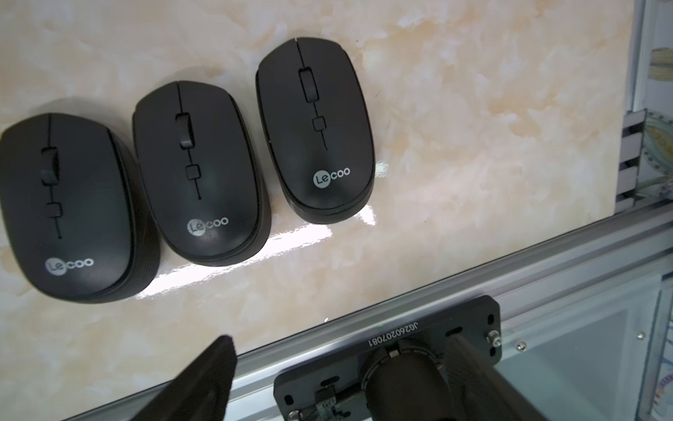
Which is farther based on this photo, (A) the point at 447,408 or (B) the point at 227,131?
(A) the point at 447,408

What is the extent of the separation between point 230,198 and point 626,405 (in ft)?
1.64

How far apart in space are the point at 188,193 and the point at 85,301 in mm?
82

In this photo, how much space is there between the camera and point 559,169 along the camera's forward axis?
20.3 centimetres

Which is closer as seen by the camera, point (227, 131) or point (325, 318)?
point (227, 131)

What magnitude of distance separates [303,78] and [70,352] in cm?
22.3

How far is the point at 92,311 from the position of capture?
0.17m

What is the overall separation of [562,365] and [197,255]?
14.30 inches

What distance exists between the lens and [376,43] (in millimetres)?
155

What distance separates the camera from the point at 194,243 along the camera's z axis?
0.457 ft

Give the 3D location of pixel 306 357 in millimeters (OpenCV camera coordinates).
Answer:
(-25, 111, 212)

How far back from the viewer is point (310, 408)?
217mm

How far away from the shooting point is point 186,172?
0.13 m

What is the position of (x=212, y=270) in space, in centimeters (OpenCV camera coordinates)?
(-8.3, 3.8, 17.6)

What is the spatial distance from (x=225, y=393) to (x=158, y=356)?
136 millimetres

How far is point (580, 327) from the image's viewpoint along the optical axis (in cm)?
26.0

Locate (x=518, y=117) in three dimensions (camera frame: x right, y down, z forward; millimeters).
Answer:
(132, -63, 184)

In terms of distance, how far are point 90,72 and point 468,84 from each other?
0.722 feet

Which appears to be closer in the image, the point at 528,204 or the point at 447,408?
the point at 447,408

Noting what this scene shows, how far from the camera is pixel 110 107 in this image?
0.14m

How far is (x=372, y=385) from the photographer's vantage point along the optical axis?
0.20 m
